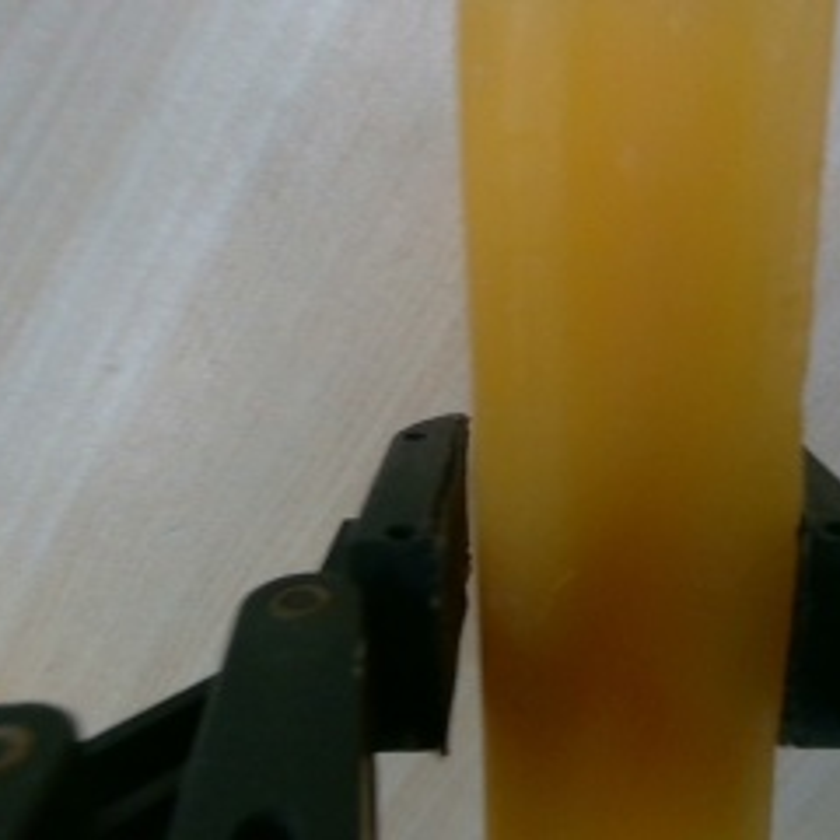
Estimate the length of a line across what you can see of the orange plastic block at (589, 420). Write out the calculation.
Actual span: about 3.0 cm
Edges: (474, 420), (799, 420)
Apparent span = 799 - 474 = 325 px
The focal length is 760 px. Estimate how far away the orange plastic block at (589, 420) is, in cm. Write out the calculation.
Distance from the camera = focal length * actual span / apparent span = 760 * 3.0 / 325 = 7.0 cm
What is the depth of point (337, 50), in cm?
12.2
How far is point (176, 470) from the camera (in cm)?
13.7
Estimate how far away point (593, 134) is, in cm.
6.0
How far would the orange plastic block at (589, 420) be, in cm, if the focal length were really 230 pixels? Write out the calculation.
Distance from the camera = focal length * actual span / apparent span = 230 * 3.0 / 325 = 2.1 cm
